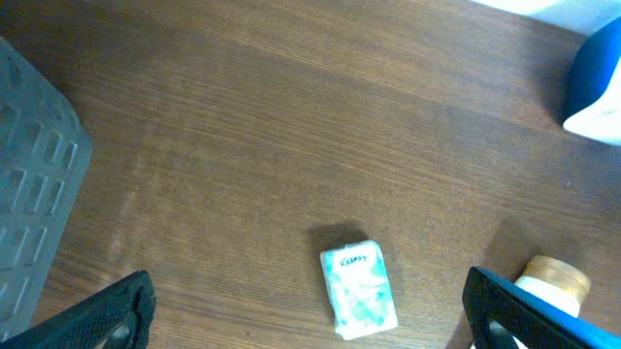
Looking through the camera, the small teal box at (359, 290) is about 27.5 centimeters away.
Of the grey crate at (34, 174) and the toothpaste tube at (552, 279), the one in front from the camera's view is the grey crate.
The depth of the spot at (287, 75) exceeds that of the spot at (18, 162) by 14.5 centimeters.
The spot at (433, 212) sits 32.8 centimeters from the camera.
